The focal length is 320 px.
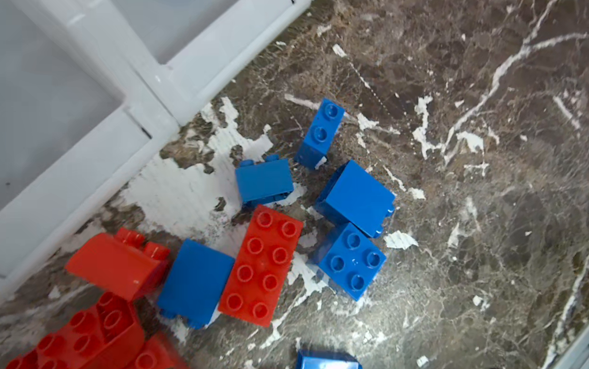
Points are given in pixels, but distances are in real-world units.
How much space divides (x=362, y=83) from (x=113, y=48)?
0.165m

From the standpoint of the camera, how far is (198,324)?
0.621 ft

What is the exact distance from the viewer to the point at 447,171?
251 mm

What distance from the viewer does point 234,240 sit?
21.4 cm

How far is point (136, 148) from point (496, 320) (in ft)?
0.911

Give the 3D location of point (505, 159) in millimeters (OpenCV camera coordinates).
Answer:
(186, -20, 263)

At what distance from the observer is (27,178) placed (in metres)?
0.201

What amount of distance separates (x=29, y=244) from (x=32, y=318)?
5.3 cm

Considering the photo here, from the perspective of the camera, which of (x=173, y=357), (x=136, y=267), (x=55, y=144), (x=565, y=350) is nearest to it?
(x=136, y=267)

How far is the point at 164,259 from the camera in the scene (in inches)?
7.84

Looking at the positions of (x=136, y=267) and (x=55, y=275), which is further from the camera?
(x=55, y=275)

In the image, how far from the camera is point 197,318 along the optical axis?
0.614 ft

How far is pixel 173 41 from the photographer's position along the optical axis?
0.229m

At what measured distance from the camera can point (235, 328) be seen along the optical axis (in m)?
0.203

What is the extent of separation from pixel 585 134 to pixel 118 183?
39.5cm

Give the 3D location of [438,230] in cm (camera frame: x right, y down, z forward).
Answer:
(11.5, 3.4, 24.0)

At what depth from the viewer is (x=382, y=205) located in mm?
202

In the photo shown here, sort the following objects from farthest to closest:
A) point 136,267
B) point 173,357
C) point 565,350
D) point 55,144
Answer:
point 565,350 > point 55,144 > point 173,357 > point 136,267

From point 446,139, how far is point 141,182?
0.749ft

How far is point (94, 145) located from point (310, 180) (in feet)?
0.411

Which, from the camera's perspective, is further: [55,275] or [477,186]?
[477,186]

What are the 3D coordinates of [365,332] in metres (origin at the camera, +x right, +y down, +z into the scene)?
(0.050, 0.098, 0.216)

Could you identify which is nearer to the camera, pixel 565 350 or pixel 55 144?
pixel 55 144
